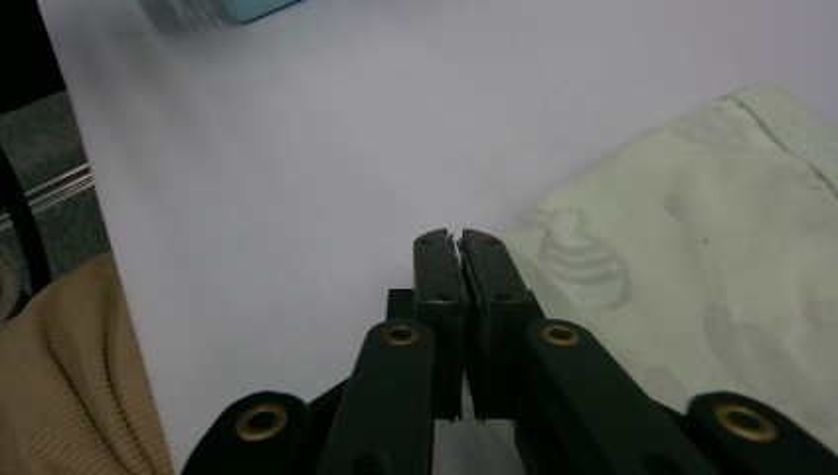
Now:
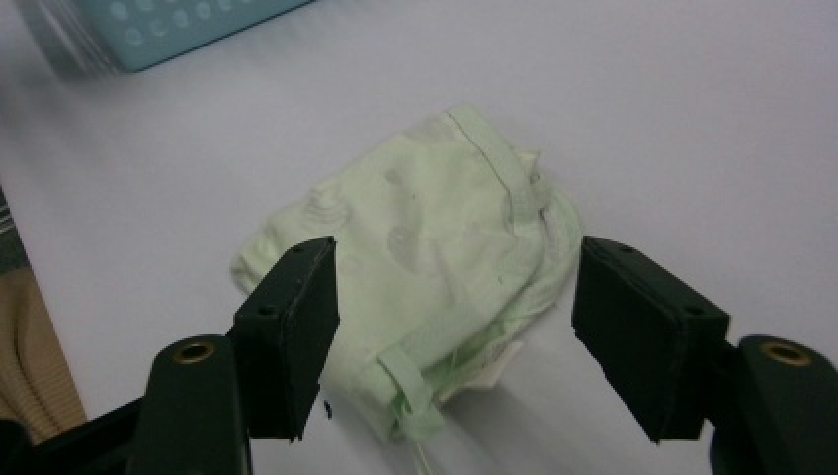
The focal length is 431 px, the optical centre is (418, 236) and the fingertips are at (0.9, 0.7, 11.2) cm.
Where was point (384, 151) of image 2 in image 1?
[649, 158]
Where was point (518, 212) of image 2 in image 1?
out of view
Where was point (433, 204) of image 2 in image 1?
[739, 257]
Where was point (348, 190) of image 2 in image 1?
[603, 223]
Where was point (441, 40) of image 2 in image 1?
out of view
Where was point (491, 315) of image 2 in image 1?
out of view
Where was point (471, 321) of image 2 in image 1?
out of view
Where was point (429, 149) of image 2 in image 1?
[724, 160]
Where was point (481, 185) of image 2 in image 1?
[818, 228]
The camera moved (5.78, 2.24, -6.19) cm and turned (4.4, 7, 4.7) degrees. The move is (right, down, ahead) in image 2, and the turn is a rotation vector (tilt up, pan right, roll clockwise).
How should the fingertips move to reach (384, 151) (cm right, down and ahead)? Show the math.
Same point in image 1: (649, 158)
Lens distortion: small
With the camera's turn undone = (649, 158) rotated by (-4.4, -7, -4.7) degrees = (578, 180)
Shift in x = 578 - 384 = 194 px
Pixels from centre = 578 - 418 = 160 px
Depth = (focal length × move right - pixels from centre × move ahead) / shift = (431 × 5.78 - 160 × (-6.19)) / 194 = (2491.18 - (-990.4)) / 194 = 3481.58 / 194 = 17.9 cm
Right of the camera = (x - centre x) × depth / focal length = (384 - 418) × 17.9 / 431 = -1.4 cm
Down from the camera = (y - centre y) × depth / focal length = (151 - 236) × 17.9 / 431 = -3.5 cm
From the fingertips = (right, down, depth) - fingertips = (-1.4, -3.5, 17.9) - (0.9, 0.7, 11.2) = (-2.3, -4.2, 6.7) cm
Between the fingers? no
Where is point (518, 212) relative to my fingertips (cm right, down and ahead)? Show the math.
Same point in image 1: out of view, so can't triangulate
Depth ≈ 17.5 cm
Right of the camera = (x - centre x) × depth / focal length = (518 - 418) × 17.5 / 431 = 4.1 cm
Down from the camera = (y - centre y) × depth / focal length = (212 - 236) × 17.5 / 431 = -1.0 cm
From the fingertips = (right, down, depth) - fingertips = (4.1, -1.0, 17.5) - (0.9, 0.7, 11.2) = (3.2, -1.7, 6.3) cm
Between the fingers? no
